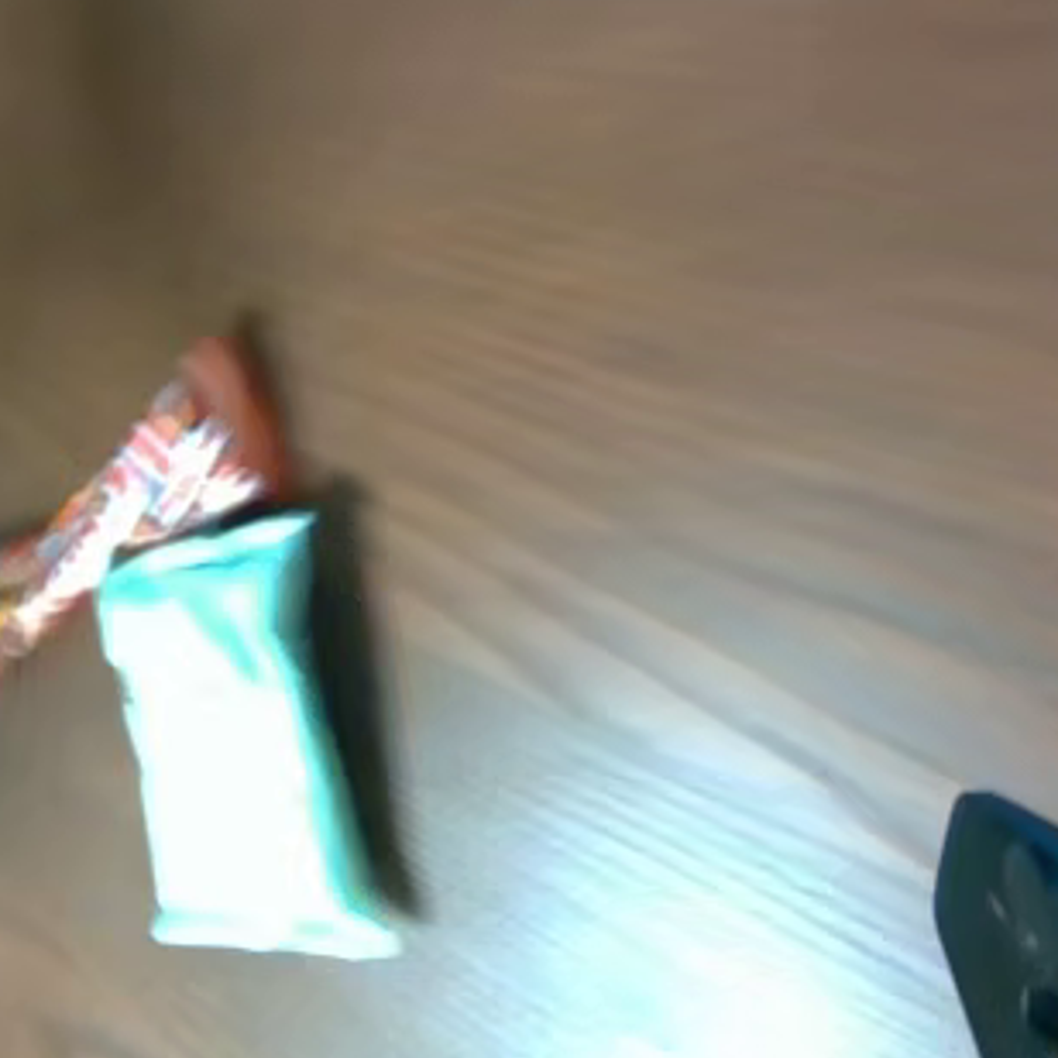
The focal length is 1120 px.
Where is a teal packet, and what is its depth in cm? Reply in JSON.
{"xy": [262, 877], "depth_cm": 32.1}
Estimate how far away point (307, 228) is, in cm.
33.3
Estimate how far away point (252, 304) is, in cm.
34.8
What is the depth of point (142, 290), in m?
0.376
